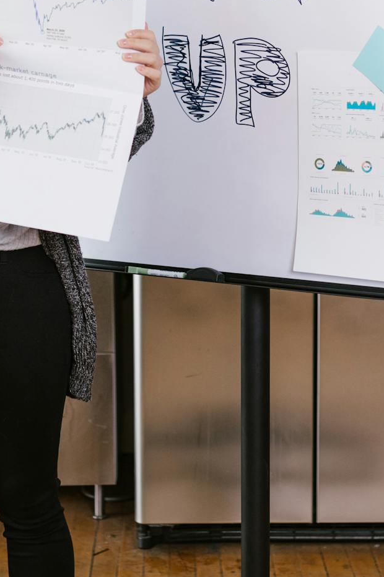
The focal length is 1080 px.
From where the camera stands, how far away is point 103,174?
1.53 meters

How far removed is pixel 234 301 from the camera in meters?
2.45

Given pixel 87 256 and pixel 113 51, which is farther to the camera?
pixel 87 256

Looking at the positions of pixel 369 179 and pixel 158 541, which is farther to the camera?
pixel 158 541

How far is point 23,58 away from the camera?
4.93ft

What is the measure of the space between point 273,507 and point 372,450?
26 cm

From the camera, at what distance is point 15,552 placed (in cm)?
171

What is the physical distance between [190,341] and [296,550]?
536 millimetres

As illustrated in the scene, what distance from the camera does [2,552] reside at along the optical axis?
249 centimetres

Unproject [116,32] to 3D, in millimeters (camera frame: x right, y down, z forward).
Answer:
(-106, -361, 1505)

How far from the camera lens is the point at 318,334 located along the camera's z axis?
8.07 feet

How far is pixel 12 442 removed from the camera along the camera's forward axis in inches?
64.7

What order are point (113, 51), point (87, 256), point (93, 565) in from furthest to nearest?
point (93, 565), point (87, 256), point (113, 51)

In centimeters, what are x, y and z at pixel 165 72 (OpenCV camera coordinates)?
(-4, -34, 169)

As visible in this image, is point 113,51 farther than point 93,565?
No

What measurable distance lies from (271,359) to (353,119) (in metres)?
1.00

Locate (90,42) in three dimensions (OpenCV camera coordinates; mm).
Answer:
(-143, -347, 1503)

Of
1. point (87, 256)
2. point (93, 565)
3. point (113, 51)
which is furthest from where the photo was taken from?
point (93, 565)

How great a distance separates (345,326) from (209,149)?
879 millimetres

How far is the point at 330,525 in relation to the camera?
8.53 ft

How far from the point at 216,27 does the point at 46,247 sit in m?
0.42

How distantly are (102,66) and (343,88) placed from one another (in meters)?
0.35

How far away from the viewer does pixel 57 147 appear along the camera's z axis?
152cm
